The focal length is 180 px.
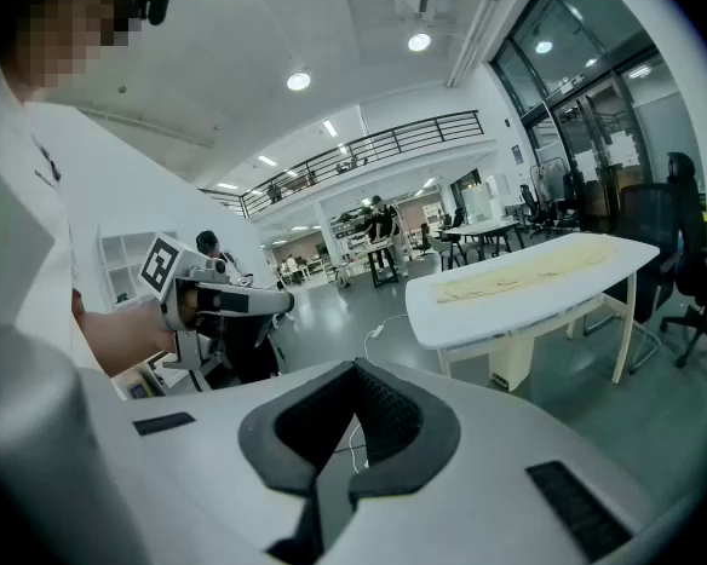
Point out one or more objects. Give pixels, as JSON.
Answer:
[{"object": "pants", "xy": [528, 272]}]

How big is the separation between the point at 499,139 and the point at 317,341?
6.34 m

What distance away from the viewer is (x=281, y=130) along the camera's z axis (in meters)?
4.65

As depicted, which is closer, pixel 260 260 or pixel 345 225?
pixel 260 260

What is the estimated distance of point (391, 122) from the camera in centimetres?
426.3

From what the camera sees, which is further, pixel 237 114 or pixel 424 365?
pixel 237 114

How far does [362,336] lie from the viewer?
215.5cm

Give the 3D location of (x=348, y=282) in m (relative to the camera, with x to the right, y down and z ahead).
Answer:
(-0.141, 0.002, 4.658)

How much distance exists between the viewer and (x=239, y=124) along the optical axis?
12.945 ft

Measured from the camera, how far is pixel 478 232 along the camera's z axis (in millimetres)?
1778

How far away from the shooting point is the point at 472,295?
600 mm

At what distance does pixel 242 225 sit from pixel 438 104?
20.332 feet

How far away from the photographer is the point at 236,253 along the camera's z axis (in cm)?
286.5

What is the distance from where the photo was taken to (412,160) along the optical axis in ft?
13.68

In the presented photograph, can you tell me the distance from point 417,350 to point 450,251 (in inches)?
57.92

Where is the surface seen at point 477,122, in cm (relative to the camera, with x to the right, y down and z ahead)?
(360.1, -453.5, 353.4)

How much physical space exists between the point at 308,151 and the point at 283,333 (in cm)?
761.9
